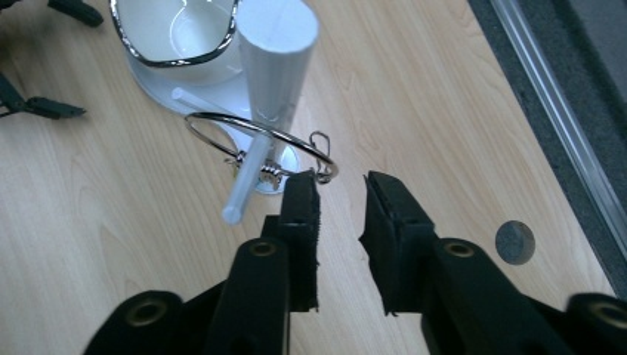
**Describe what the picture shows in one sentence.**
A black two-jaw gripper is held over a light wood-grain surface, near a white stand with a peg that has a silver metal ring hanging on it, and a white cup with a dark metallic rim.

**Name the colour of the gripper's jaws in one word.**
Black

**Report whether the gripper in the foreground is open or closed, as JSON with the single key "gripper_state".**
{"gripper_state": "open"}

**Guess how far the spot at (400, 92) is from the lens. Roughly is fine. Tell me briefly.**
Depth: 14 inches.

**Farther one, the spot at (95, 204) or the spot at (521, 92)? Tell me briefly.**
The spot at (521, 92) is further.

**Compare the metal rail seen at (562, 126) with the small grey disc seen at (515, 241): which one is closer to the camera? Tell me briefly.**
The small grey disc is in front.

